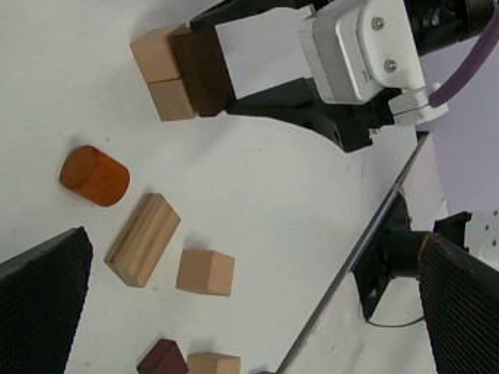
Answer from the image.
The small reddish-brown cube at x=164, y=367 would linger in the frame longest under a pan in which direction, right or left?
=> Left
Once the photo is flipped left to right, which side of the frame holds the small reddish-brown cube at x=164, y=367, right or left?
=> Right
